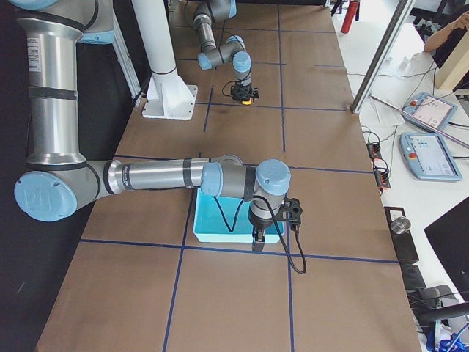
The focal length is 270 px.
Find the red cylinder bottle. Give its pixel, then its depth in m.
(349, 17), 2.030 m
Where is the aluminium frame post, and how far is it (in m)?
(402, 11), 1.019 m
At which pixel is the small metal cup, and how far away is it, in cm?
(400, 224), 108.6 cm
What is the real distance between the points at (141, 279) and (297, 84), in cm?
129.2
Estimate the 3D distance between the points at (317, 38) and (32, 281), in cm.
205.2
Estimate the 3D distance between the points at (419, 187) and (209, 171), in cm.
118.7
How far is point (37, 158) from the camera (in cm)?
56.6
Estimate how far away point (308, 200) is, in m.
1.142
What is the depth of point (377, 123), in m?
1.548
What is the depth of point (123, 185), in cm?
72.5
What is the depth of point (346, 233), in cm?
105.8
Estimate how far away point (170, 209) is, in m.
1.116
